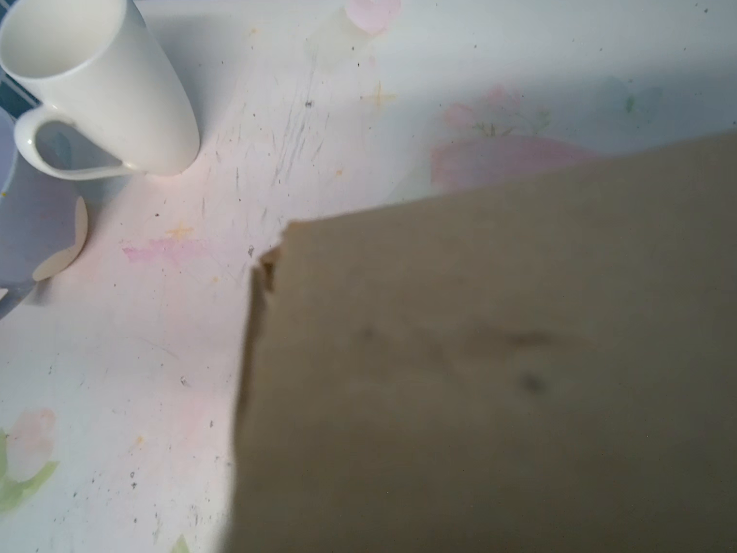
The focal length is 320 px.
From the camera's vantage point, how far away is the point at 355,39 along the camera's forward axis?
0.314 meters

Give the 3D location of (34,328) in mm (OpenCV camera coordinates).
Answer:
(-266, 38, 243)

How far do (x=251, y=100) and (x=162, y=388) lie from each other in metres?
0.240

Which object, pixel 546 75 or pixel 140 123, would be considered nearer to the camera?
pixel 140 123

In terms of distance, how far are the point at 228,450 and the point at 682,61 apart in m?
0.437

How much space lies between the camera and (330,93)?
0.972 ft

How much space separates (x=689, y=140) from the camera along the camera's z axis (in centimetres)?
25.7

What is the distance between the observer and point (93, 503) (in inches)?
7.88

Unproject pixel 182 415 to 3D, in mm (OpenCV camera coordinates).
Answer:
(-130, 91, 215)

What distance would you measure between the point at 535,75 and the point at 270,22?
251mm

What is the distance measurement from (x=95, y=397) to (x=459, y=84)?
36.6 cm

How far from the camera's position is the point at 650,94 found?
0.274 meters

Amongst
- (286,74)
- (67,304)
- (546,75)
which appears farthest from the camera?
(286,74)

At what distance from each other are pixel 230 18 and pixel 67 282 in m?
0.280

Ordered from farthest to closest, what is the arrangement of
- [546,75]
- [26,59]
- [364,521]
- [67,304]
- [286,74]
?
[286,74] > [546,75] > [67,304] > [26,59] > [364,521]

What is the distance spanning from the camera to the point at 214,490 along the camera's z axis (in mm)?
199

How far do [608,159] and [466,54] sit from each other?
0.143 meters

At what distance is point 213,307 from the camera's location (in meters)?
0.239

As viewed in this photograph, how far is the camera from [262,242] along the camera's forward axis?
0.832 ft

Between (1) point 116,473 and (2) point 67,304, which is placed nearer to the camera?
(1) point 116,473

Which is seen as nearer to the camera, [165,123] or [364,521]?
[364,521]

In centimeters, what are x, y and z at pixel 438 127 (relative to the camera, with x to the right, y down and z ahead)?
(5.6, -11.2, 27.7)

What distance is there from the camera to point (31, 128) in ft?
0.605
